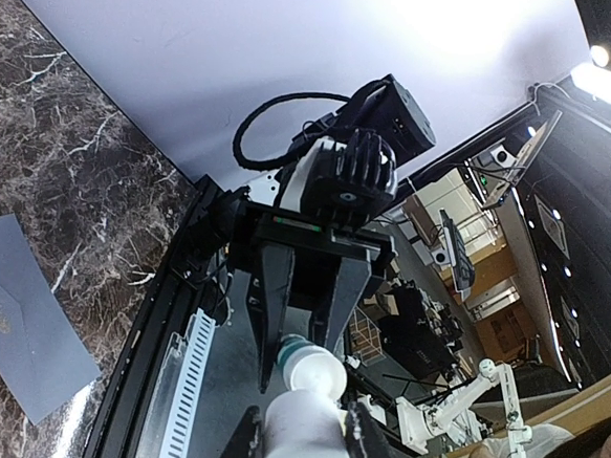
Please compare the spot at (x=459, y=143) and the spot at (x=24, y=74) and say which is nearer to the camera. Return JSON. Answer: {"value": "spot at (x=24, y=74)"}
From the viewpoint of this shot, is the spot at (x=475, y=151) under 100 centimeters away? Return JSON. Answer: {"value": true}
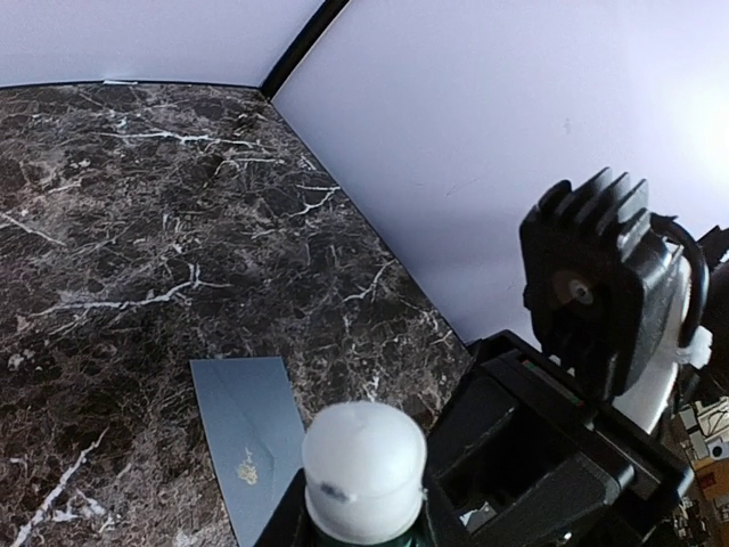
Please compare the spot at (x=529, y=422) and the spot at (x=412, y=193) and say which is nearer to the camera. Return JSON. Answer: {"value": "spot at (x=529, y=422)"}
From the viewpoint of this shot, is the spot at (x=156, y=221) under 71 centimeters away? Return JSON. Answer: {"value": true}
